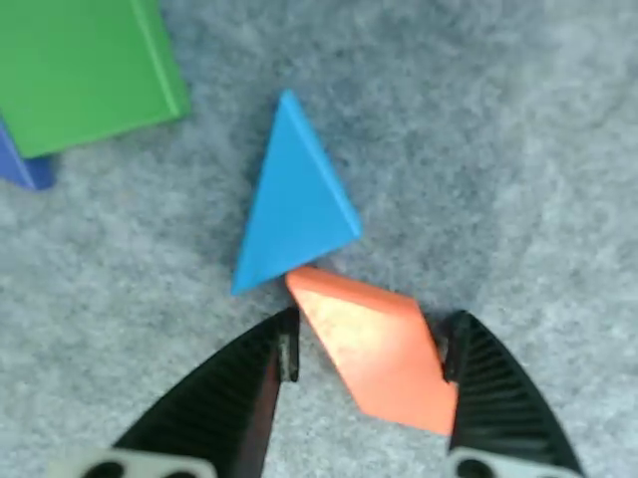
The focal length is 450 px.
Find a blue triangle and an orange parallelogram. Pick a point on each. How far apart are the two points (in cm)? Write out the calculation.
Blue triangle: pixel (302, 218), depth ≈ 9.8 cm
Orange parallelogram: pixel (373, 331), depth ≈ 10.9 cm
Gap across the image ≈ 3.2 cm
Depth gap = 10.9 - 9.8 = 1.1 cm
Distance = √(gap across the image² + depth gap²) = √(3.2² + 1.1²) = 3.4 cm
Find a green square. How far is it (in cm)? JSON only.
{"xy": [90, 72], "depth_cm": 8.4}
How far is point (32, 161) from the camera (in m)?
0.095
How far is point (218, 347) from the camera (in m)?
0.122
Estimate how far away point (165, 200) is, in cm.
10.5
